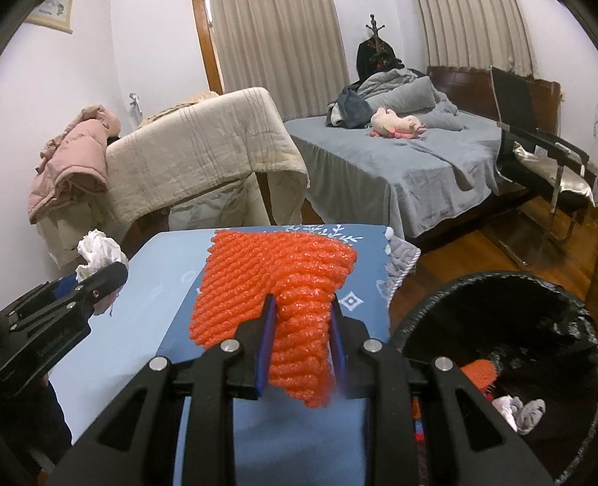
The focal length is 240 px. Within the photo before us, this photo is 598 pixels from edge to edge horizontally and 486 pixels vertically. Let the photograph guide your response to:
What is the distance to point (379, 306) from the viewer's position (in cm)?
29.3

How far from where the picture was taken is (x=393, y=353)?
7.1 cm

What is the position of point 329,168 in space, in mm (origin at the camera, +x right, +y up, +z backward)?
(158, 387, -1189)

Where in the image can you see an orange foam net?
(277,296)

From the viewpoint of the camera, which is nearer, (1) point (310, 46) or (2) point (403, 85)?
(2) point (403, 85)

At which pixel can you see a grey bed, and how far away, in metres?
(409, 172), 0.759 metres

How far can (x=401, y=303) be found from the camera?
0.851 m

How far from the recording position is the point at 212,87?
2.032 meters

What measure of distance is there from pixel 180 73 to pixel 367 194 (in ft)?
7.899

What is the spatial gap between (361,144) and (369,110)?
24.71 inches

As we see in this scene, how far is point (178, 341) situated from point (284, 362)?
26.6cm

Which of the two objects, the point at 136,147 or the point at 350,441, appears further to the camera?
the point at 136,147

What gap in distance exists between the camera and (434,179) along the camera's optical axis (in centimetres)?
78.9

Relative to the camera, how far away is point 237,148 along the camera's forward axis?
2.225 ft

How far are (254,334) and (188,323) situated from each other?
0.290 m

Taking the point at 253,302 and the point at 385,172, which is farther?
the point at 385,172

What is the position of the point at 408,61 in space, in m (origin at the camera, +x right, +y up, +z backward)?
(1.460, 2.440, -2.237)

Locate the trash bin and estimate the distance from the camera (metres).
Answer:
(424,323), 0.240 metres

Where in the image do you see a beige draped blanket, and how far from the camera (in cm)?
(199, 160), 65.5 cm

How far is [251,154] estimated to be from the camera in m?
0.697

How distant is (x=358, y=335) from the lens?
0.085 metres

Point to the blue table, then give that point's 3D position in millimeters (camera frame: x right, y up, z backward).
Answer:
(161,300), at (-248, -102, -367)
